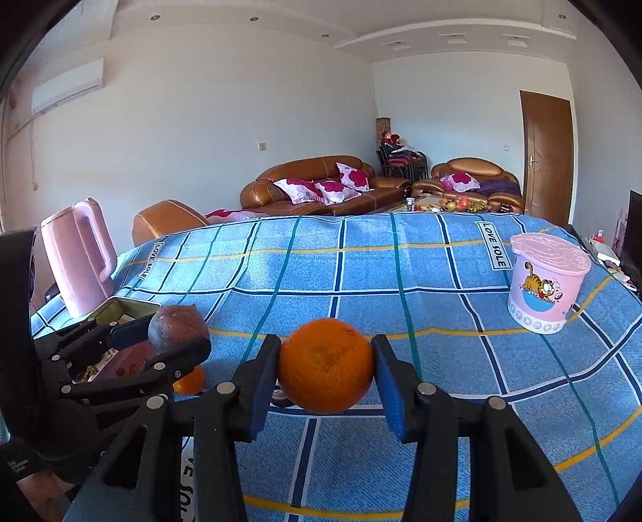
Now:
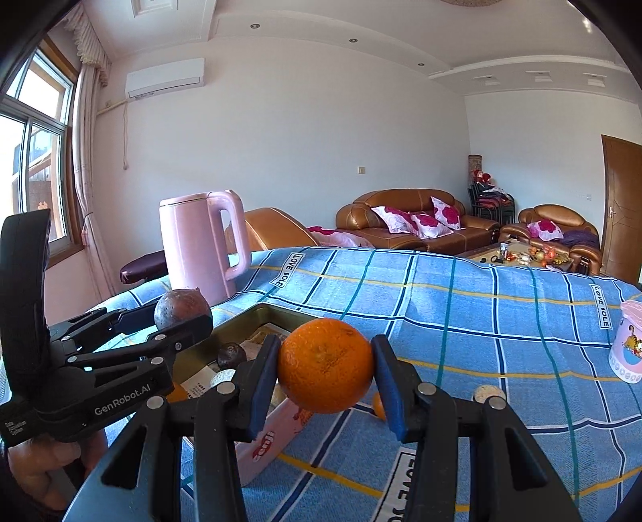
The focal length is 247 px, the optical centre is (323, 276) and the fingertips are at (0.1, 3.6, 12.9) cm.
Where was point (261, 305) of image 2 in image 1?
[113, 300]
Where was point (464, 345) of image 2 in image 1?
[291, 309]
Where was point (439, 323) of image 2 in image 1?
[269, 288]
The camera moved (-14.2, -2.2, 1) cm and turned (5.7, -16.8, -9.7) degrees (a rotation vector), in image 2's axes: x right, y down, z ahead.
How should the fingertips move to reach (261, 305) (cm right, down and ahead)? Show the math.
Same point in image 1: (113, 300)
Lens distortion: too large to triangulate
Depth: about 33.5 cm
Right of the camera: about -8.8 cm
Down from the camera: about 4.1 cm
From the fingertips = (right, down, depth) - fingertips = (-8.8, 4.1, 33.5) - (0.1, 3.6, 12.9) = (-8.9, 0.5, 20.6) cm
Would closing now pinch that exact spot? no
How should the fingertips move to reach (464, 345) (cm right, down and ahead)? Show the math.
Same point in image 1: (291, 309)
Lens distortion: too large to triangulate
Depth: about 26.8 cm
Right of the camera: about 17.8 cm
Down from the camera: about 8.8 cm
From the fingertips = (right, down, depth) - fingertips = (17.8, 8.8, 26.8) - (0.1, 3.6, 12.9) = (17.7, 5.2, 13.9) cm
Would closing now pinch that exact spot? no
